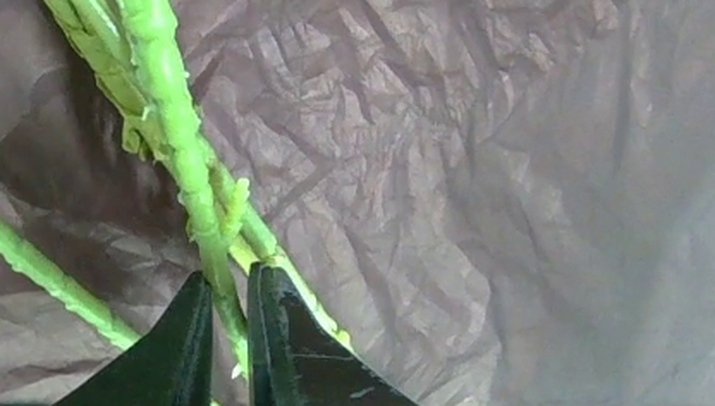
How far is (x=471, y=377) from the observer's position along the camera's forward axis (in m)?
0.237

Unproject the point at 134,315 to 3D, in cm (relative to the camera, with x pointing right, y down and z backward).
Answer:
(-4.8, 2.4, -15.4)

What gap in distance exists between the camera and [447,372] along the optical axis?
22.9cm

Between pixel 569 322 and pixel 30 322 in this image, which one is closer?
pixel 30 322

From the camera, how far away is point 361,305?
19.7 cm

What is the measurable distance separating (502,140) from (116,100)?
11.2 centimetres

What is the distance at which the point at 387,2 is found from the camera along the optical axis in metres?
0.168

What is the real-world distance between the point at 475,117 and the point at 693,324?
16.7 centimetres

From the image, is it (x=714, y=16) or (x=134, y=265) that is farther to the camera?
(x=714, y=16)

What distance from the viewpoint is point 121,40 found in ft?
0.380

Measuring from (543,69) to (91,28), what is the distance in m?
0.128

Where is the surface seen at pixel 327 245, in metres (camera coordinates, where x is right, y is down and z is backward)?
(-0.008, 0.010, -0.182)

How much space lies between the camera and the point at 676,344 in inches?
12.28

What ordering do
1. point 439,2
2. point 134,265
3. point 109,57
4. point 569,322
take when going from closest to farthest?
point 109,57 → point 134,265 → point 439,2 → point 569,322

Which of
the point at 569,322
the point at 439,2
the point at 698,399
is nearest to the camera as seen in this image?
the point at 439,2

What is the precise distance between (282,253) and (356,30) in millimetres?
52

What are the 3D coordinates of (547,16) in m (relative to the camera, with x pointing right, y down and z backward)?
(0.047, -0.048, -0.199)

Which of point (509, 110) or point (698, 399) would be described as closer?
point (509, 110)

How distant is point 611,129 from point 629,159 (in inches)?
0.69

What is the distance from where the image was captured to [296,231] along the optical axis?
175mm

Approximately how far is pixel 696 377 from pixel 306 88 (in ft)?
0.807

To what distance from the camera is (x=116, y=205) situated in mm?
143

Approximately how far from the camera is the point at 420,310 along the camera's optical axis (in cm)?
21.1
